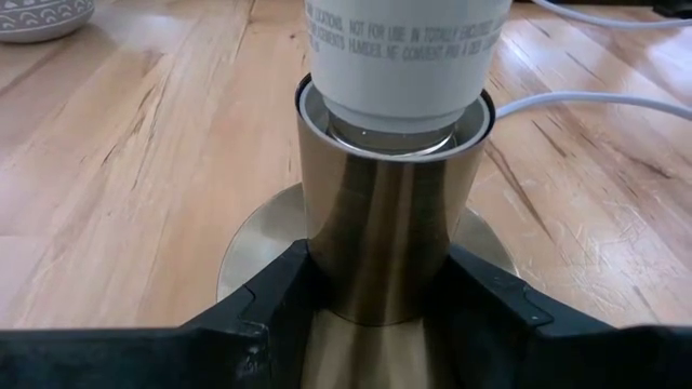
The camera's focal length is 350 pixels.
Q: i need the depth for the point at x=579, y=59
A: The point at x=579, y=59 appears at a camera distance of 11.0 inches.
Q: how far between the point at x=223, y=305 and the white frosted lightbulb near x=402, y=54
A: The segment joining the point at x=223, y=305 and the white frosted lightbulb near x=402, y=54 has a length of 2.1 inches.
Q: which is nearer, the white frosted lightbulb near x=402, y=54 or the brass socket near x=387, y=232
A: Of the white frosted lightbulb near x=402, y=54 and the brass socket near x=387, y=232, the camera is closer to the white frosted lightbulb.
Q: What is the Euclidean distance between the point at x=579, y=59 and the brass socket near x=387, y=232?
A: The straight-line distance between the point at x=579, y=59 and the brass socket near x=387, y=232 is 11.7 inches.
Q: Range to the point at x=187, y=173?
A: The point at x=187, y=173 appears at a camera distance of 6.5 inches.
